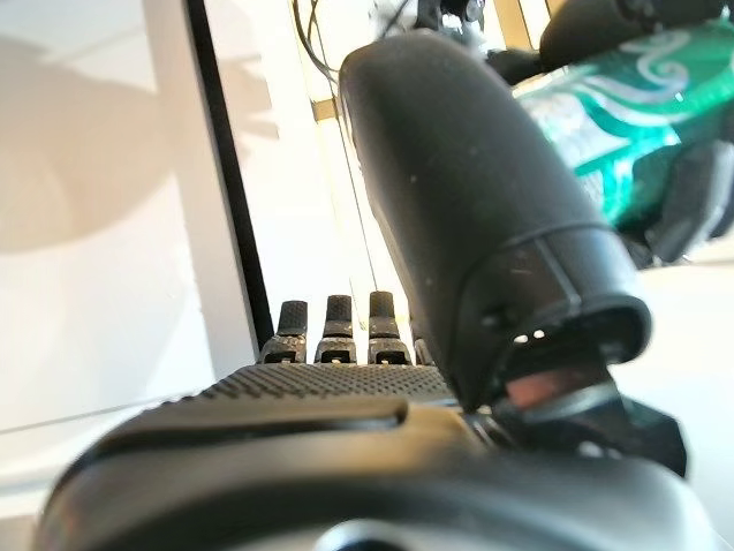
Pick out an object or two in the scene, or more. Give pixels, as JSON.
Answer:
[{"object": "can", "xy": [621, 102]}]

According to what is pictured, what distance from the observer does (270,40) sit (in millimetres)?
323

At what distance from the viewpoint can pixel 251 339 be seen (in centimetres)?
31.3

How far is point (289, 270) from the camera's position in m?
0.31

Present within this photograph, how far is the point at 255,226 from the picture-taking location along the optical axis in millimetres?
306

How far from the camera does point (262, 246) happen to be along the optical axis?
12.01 inches
